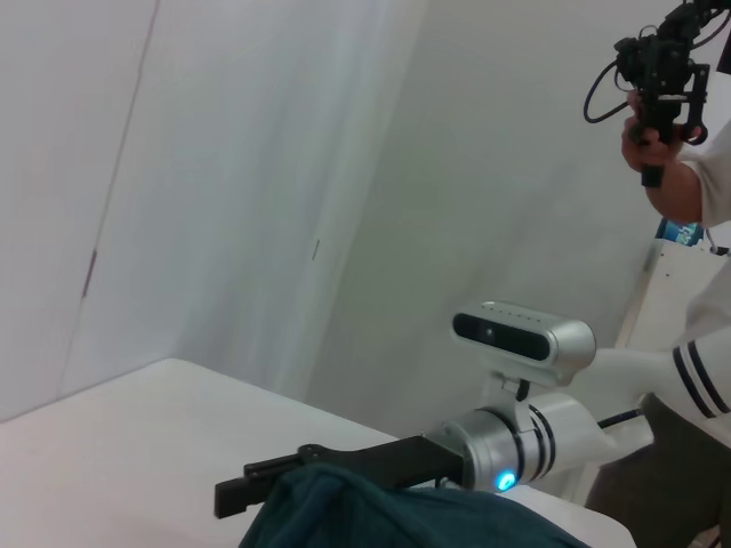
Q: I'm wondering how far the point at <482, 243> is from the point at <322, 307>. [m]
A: Close to 0.428 meters.
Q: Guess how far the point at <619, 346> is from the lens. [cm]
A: It's roughly 170.0 centimeters from the lens.
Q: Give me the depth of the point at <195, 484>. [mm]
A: Around 601 millimeters.
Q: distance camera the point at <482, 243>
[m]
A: Close to 1.726 meters.
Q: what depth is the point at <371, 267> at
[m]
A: The camera is 1.766 meters from the point at <371, 267>.
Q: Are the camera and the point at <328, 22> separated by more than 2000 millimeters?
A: nope
